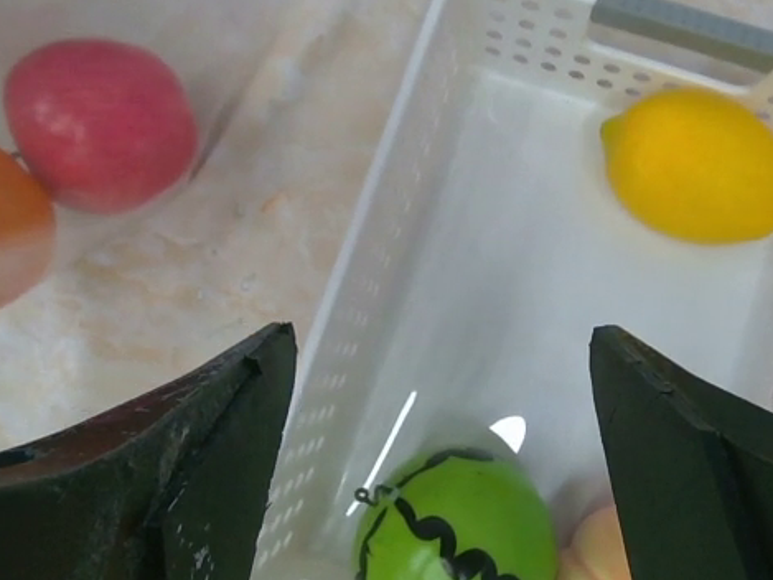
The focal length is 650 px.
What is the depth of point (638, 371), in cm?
11.0
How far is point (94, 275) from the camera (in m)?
0.34
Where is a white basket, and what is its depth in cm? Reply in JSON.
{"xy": [490, 249], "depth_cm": 33.4}
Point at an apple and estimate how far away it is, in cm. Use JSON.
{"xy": [99, 112], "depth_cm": 26.9}
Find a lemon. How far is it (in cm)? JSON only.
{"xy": [696, 167], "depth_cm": 27.4}
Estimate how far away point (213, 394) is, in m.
0.10
